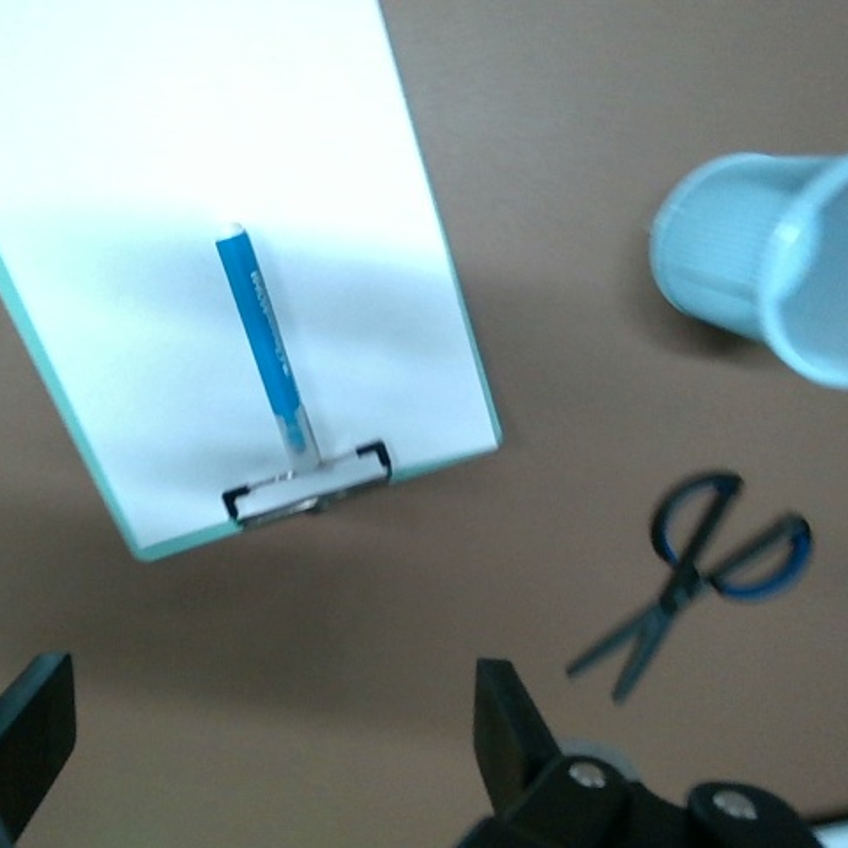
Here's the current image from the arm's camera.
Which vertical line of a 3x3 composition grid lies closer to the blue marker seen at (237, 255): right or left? left
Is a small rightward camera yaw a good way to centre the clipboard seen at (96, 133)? no
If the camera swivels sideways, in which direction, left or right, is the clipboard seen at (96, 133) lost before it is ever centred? right
